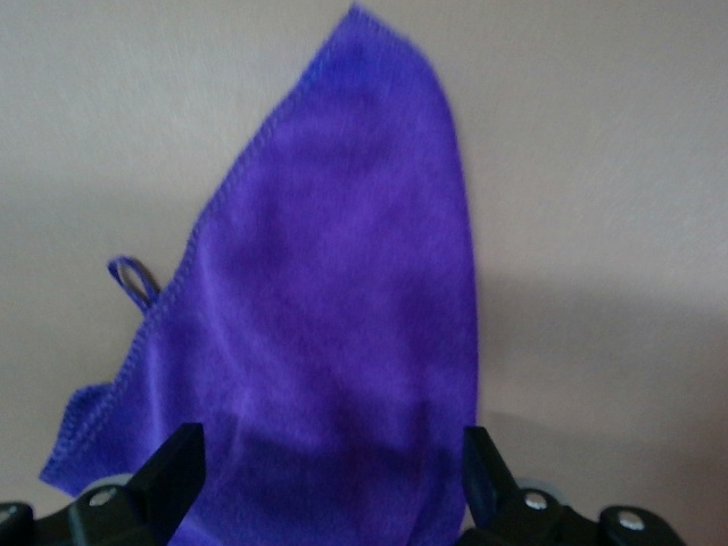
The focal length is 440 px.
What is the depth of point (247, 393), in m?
0.162
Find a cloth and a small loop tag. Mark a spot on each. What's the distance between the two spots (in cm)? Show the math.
Cloth: at (330, 341), depth ≈ 16.1 cm
Small loop tag: at (133, 281), depth ≈ 17.1 cm
Offset across the image ≈ 8.1 cm
Depth offset = 17.1 - 16.1 = 1.0 cm
Distance = √(offset across the image² + depth offset²) = √(8.1² + 1.0²) = 8.2 cm
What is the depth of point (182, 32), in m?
0.155
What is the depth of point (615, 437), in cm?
16.4
